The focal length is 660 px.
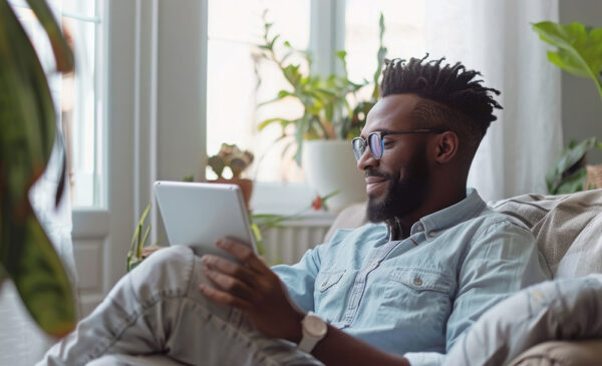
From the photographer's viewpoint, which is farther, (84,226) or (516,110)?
(516,110)

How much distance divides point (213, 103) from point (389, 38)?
3.12ft

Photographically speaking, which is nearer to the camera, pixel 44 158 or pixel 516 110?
pixel 44 158

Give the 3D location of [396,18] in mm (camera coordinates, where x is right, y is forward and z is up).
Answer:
(454, 3115, 779)

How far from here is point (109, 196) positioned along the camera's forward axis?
227 centimetres

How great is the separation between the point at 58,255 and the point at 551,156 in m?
2.63

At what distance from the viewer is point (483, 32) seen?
2572 mm

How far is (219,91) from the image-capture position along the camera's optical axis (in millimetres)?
2729

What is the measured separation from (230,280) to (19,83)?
71 cm

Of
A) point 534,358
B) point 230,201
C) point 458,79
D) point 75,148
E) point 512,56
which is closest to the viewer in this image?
point 534,358

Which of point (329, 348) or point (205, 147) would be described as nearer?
point (329, 348)

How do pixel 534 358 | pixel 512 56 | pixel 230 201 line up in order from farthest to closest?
pixel 512 56 → pixel 230 201 → pixel 534 358

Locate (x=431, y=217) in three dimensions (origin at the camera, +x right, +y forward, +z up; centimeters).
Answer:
(28, 139, -7)

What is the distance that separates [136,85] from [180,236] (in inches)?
50.1

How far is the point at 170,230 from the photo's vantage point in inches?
46.8

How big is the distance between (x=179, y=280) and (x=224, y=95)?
1776mm

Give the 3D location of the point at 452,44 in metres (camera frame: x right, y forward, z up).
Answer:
(0.59, 2.57, 0.54)

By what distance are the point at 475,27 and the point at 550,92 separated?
1.42 ft

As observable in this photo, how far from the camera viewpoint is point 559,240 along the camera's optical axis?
134cm

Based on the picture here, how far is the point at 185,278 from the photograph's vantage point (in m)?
1.05

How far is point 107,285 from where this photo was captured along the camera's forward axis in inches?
87.3

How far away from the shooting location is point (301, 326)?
1061mm

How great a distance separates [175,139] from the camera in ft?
7.61
